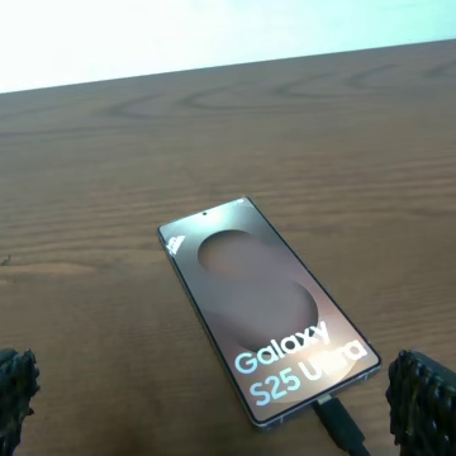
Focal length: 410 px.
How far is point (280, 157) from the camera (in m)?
0.39
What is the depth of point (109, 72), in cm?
55.0
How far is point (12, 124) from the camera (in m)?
0.47
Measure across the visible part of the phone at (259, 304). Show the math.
Physical span ≈ 7.7 cm
Opposite edges: (207, 331), (313, 277)
Apparent span = √((313 − 207)² + (331 − 277)²) = 119 px
